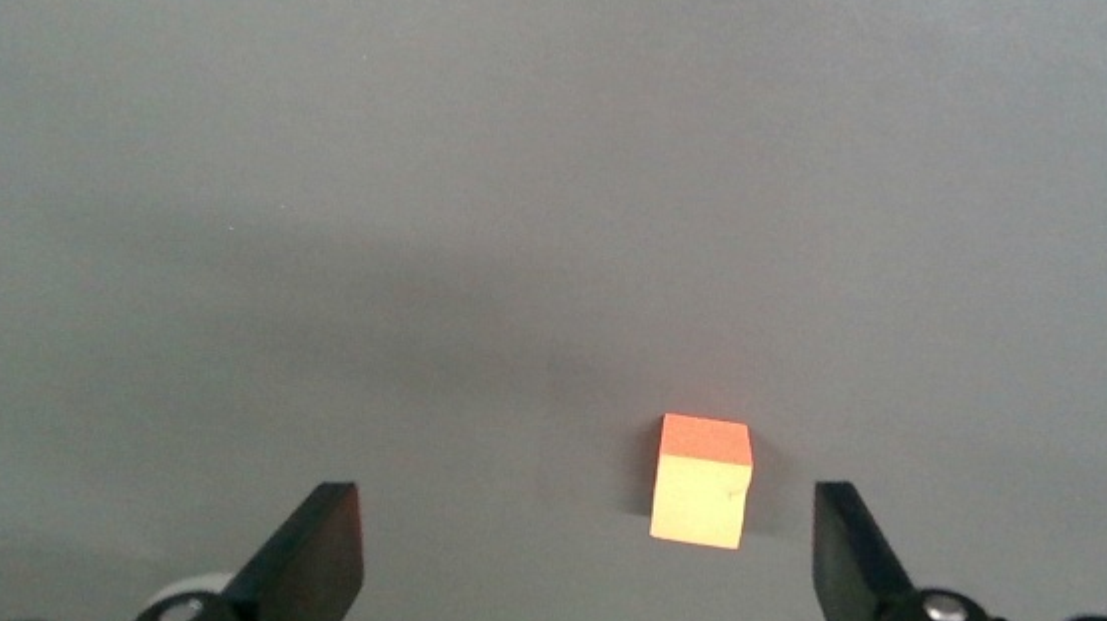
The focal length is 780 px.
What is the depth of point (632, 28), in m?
0.51
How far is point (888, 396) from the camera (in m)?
0.54
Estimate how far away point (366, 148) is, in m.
0.54
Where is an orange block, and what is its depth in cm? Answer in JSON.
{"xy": [704, 454], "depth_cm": 50.9}
